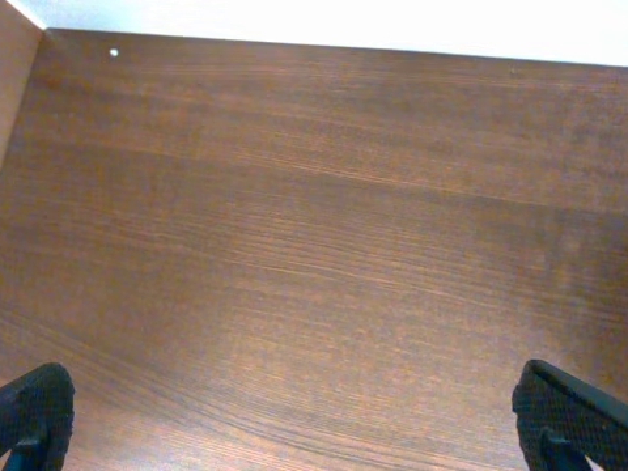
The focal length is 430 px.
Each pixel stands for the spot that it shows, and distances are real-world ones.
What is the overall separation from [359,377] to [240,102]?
12.58 inches

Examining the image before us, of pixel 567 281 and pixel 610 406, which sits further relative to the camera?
pixel 567 281

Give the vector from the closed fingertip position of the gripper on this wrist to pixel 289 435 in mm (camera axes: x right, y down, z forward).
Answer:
(-21, 156, 308)

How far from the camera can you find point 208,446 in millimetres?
413

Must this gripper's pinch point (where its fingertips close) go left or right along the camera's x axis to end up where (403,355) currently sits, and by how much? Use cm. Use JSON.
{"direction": "right", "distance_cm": 8.6}

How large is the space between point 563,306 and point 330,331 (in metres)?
0.215

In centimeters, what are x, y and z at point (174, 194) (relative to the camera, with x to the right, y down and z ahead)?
(-15.5, -4.6, 46.9)

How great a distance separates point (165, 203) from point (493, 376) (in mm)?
376

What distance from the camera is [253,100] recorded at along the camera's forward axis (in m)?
0.475

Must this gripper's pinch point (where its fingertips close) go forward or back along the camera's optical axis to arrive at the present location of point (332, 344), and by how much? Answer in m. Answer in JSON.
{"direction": "forward", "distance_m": 0.317}

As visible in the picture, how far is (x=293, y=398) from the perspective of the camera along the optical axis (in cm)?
40.9

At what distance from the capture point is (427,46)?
44.4 centimetres

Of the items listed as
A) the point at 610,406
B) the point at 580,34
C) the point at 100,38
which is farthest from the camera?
the point at 100,38

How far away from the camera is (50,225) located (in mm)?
487

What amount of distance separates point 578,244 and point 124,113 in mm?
505

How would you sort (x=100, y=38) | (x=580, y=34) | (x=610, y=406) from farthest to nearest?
(x=100, y=38) > (x=580, y=34) > (x=610, y=406)

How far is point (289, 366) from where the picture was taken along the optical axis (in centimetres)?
41.5

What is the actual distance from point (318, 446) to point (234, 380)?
0.336 ft

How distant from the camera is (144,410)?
43.0cm

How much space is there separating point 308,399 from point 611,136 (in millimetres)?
386

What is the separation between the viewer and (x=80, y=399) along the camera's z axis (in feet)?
0.283

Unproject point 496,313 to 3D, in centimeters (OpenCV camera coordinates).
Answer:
(17.0, 7.2, 39.5)

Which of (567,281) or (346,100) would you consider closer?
(567,281)

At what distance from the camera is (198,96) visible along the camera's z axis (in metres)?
0.487

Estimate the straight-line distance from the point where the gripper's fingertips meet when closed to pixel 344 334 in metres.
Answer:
0.325

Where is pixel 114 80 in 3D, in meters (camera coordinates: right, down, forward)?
(-0.242, -0.188, 0.509)

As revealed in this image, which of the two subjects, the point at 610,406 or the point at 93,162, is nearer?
the point at 610,406
